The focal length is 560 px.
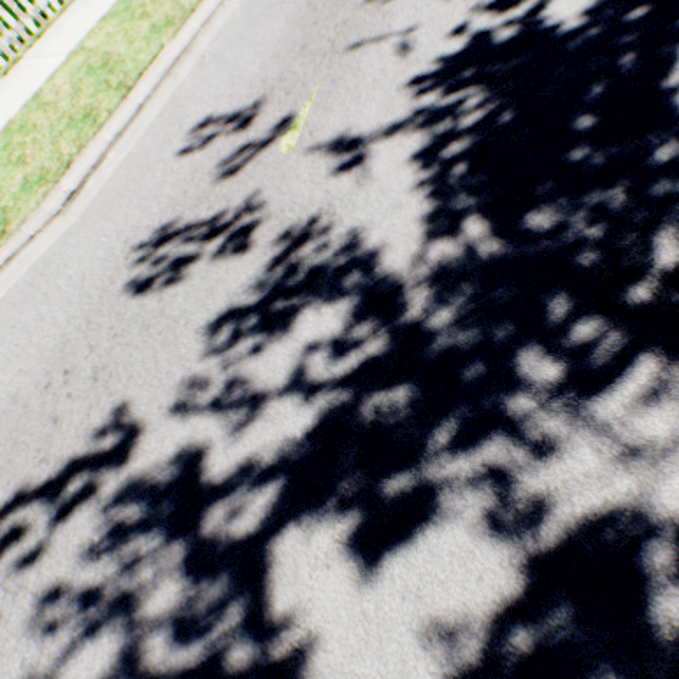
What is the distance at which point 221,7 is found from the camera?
24.4ft

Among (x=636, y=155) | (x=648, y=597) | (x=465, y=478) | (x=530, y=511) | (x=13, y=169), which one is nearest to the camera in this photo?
(x=648, y=597)

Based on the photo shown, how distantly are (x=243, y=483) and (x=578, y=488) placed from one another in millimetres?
1985

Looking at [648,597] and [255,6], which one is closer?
[648,597]

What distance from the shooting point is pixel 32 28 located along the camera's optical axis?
925cm

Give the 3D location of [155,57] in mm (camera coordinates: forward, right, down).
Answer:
(7117, -2159, -3404)

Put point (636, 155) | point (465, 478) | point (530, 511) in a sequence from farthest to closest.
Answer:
point (636, 155) > point (465, 478) > point (530, 511)

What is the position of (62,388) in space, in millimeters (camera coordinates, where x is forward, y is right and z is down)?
(4753, -2113, 381)

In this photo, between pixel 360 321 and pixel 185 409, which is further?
pixel 185 409

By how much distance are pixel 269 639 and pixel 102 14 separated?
8847 mm

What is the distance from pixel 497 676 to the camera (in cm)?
247

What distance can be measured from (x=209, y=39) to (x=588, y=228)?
564cm

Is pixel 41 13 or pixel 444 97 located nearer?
pixel 444 97

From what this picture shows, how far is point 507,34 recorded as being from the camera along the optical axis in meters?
4.76

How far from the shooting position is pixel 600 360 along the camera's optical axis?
2.97 metres

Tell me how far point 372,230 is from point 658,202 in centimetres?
199

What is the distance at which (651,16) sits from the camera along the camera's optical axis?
413cm

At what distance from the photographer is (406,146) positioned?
15.0 ft

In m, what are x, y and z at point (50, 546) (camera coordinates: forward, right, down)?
(3.98, -1.84, 1.34)

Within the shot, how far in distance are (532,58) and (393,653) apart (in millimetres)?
4440

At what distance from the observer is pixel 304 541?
3209 mm

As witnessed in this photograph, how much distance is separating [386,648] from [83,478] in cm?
249

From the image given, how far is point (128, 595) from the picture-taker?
3.53 meters
